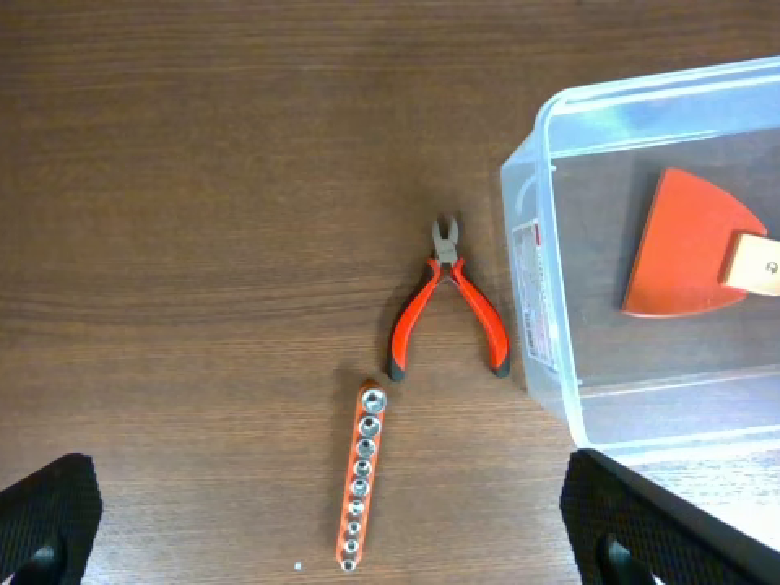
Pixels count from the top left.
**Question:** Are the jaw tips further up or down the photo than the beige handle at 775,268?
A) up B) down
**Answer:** B) down

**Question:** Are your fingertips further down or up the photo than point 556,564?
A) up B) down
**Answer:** A) up

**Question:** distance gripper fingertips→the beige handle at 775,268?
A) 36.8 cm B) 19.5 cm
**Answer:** A) 36.8 cm

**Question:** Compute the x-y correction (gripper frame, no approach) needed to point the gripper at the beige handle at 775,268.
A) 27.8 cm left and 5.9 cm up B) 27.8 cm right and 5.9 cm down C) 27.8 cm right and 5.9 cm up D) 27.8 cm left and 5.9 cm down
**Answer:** B) 27.8 cm right and 5.9 cm down

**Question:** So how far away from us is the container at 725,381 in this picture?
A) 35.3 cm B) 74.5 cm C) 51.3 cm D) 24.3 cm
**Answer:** A) 35.3 cm

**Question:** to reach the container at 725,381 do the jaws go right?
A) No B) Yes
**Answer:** B) Yes

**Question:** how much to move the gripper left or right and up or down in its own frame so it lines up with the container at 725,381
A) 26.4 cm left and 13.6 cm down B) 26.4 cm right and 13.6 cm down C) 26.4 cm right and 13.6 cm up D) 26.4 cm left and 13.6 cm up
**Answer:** B) 26.4 cm right and 13.6 cm down

